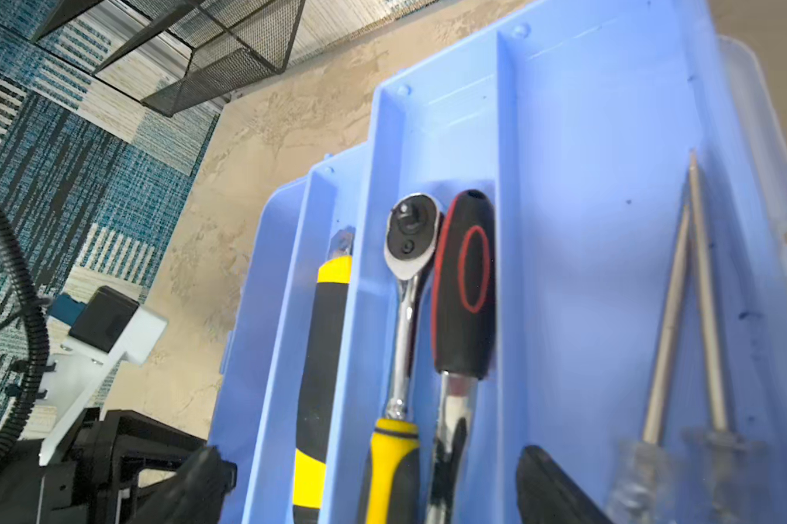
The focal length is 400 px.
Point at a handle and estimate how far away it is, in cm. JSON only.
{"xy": [463, 327], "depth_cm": 15.8}
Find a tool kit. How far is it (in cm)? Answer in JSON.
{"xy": [537, 402], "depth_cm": 15.5}
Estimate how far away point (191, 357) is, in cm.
49.6
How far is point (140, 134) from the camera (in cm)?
71.3
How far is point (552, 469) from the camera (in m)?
0.08
